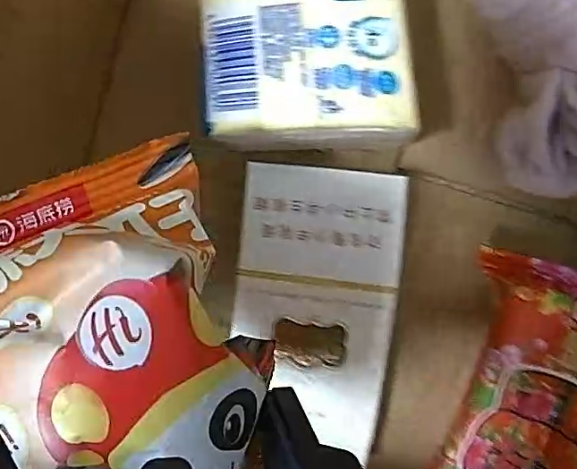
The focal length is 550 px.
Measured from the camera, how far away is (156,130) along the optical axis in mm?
210

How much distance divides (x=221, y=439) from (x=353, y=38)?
0.111 m

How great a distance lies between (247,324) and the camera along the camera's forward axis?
0.632 feet

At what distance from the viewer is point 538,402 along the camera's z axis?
163 millimetres

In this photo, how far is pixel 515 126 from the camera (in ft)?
0.514

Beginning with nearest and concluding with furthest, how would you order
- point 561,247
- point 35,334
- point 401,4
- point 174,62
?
point 35,334 < point 401,4 < point 561,247 < point 174,62

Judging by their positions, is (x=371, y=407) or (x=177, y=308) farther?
(x=371, y=407)

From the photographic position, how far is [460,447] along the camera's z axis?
16.9cm

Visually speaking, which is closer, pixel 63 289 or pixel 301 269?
pixel 63 289

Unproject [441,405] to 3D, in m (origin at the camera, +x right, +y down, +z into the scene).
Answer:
(0.059, 0.062, 0.194)

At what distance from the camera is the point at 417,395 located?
19.5cm

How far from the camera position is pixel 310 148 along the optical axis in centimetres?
18.7

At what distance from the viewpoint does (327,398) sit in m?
0.186

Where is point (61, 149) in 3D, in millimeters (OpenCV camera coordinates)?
(-86, -34, 197)

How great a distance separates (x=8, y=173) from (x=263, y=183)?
0.292 ft

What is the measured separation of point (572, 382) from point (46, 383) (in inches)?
6.14

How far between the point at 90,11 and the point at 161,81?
4.0cm

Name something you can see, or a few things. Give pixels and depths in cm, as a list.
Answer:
- orange panda snack bag [108,368]: 8.0 cm
- red packet [555,395]: 16.1 cm
